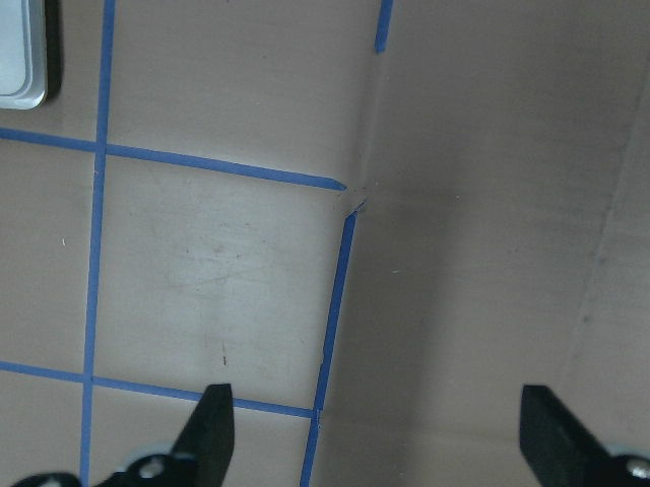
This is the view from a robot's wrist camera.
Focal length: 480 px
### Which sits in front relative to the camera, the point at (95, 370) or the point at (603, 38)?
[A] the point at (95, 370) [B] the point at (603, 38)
[B]

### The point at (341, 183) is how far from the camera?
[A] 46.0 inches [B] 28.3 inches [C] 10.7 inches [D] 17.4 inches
[D]

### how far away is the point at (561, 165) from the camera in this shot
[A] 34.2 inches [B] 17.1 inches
[B]

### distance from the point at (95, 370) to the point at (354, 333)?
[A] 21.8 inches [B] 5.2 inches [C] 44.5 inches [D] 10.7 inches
[D]

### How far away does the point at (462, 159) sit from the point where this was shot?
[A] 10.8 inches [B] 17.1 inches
[B]

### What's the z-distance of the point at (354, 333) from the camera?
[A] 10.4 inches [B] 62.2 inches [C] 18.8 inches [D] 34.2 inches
[C]

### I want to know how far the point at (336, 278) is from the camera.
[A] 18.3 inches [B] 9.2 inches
[A]

